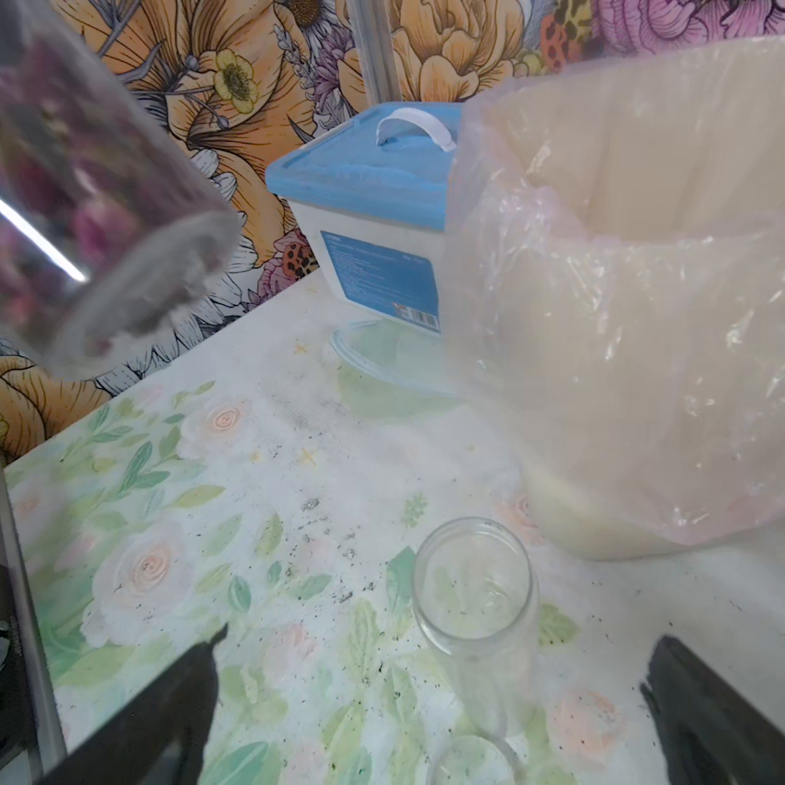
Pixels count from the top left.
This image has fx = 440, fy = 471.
Are the gripper and the empty jar seen at [473, 599] aligned to within 0.03 m? Yes or no? -> no
How far to go forward till I'm level with the empty jar seen at [473, 599] in metres? Leave out the unit. -> 0.065
